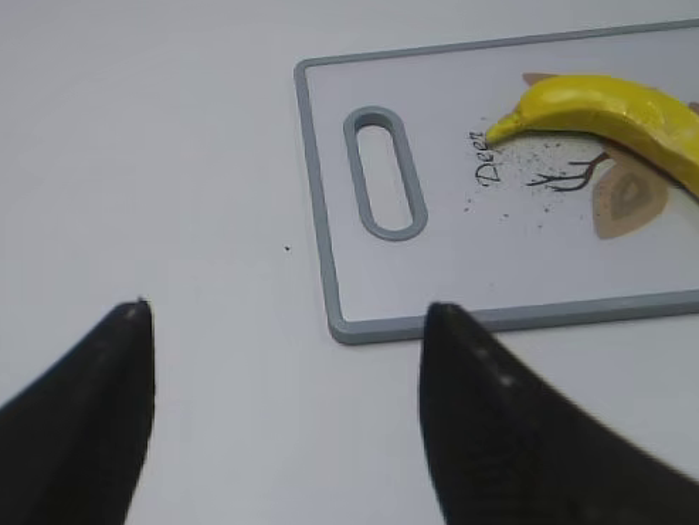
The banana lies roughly 13.8 inches from the fingertips.
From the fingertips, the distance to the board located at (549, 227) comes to 12.0 inches.
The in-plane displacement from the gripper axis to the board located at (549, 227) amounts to 5.9 inches right and 3.8 inches down.
